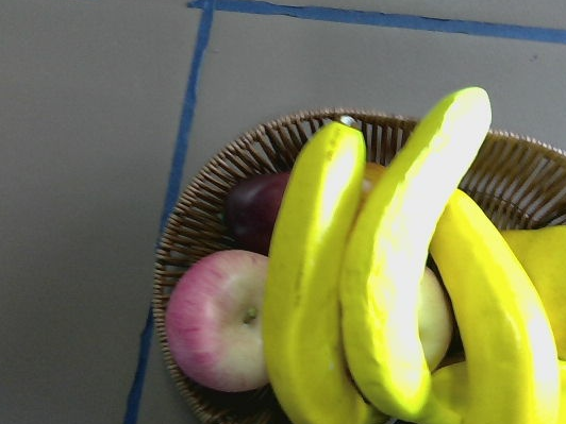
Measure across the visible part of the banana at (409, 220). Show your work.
True size ~ 16.3 cm
Endpoints: (369, 400), (435, 105)
Size in pixels = sqrt((435 - 369)**2 + (400 - 105)**2) = 302 px
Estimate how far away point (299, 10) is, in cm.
36.8
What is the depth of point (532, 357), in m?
0.234
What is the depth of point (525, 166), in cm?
30.9
